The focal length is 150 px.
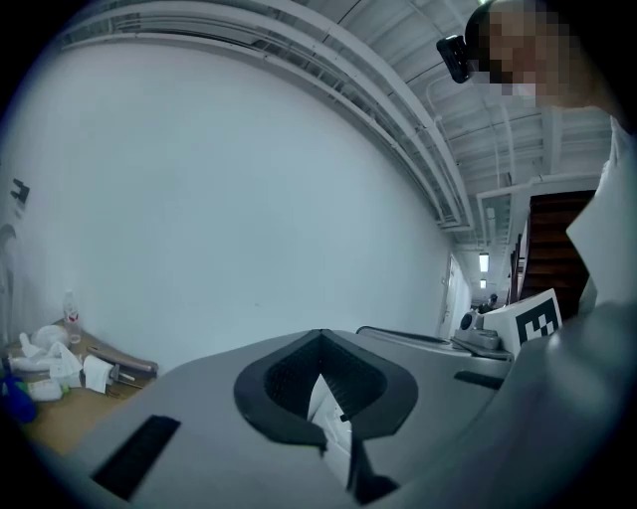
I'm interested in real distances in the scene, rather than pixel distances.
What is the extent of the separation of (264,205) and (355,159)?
0.821m

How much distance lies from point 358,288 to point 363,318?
0.753 ft

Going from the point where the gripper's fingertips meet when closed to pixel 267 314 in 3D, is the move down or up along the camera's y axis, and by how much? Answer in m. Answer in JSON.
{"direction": "down", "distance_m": 0.224}

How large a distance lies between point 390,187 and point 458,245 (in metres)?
2.841

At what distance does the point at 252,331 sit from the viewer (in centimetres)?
60.9

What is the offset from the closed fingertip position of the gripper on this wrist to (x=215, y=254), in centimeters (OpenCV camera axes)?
(-43.4, -5.9, 44.2)

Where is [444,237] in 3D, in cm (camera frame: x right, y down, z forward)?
(219.6, -32.0, 217.1)

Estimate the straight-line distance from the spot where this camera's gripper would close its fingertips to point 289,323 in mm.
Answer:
679

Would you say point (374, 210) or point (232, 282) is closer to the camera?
point (232, 282)

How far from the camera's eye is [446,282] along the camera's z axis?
7.192ft

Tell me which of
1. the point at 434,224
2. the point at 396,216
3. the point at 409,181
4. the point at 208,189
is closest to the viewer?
the point at 208,189

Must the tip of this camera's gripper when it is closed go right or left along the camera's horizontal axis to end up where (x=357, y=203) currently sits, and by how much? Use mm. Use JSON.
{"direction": "right", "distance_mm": 266}

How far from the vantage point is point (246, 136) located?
61.1cm

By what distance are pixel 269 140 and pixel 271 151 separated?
0.248ft

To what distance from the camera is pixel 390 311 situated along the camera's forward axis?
3.838 feet

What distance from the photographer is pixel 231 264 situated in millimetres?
584

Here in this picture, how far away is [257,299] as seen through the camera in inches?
24.93

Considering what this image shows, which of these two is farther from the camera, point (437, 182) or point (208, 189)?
point (437, 182)

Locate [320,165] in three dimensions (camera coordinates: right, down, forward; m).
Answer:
(0.015, -0.559, 0.850)

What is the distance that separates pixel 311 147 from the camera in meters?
0.816

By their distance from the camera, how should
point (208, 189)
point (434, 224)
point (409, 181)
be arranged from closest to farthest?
point (208, 189), point (409, 181), point (434, 224)

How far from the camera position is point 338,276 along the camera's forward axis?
34.76 inches

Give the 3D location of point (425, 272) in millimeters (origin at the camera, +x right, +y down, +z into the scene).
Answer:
(1304, 215, 1606)

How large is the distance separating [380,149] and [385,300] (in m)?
1.414

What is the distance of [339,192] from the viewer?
0.917 meters

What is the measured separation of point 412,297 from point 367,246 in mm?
900
